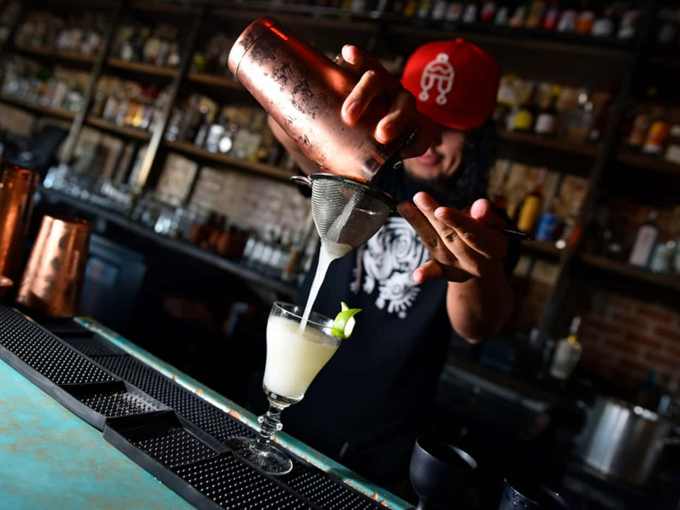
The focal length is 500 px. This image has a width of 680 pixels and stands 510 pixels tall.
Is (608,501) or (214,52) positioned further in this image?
(214,52)

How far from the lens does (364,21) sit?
3.32 meters

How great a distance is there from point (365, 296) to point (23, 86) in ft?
16.0

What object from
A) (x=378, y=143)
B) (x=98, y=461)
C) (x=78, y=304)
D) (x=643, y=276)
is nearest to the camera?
(x=98, y=461)

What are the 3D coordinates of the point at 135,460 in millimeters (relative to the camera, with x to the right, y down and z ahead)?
(-303, 305, 749)

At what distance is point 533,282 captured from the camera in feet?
9.96

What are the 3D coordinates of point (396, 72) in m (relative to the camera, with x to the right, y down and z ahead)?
(0.36, -1.18, 3.25)

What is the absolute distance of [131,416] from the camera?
0.83 meters

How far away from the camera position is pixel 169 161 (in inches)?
171

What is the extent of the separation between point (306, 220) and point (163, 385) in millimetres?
2764

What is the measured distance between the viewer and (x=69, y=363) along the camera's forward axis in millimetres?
966

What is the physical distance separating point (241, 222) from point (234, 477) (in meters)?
3.46

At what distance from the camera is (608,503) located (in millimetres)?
1950

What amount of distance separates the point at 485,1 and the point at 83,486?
3342 mm

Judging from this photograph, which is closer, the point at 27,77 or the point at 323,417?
the point at 323,417

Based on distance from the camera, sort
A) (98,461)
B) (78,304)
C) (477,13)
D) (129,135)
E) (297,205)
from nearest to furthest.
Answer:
(98,461) → (78,304) → (477,13) → (297,205) → (129,135)

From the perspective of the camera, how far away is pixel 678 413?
102 inches

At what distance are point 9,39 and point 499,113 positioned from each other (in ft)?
15.4

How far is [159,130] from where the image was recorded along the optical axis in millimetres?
3865

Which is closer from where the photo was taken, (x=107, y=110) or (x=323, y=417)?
(x=323, y=417)

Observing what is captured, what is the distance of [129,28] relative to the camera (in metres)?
4.84

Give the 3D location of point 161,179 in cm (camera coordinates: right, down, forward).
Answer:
(-153, -65, 434)

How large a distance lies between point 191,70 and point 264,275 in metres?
2.00
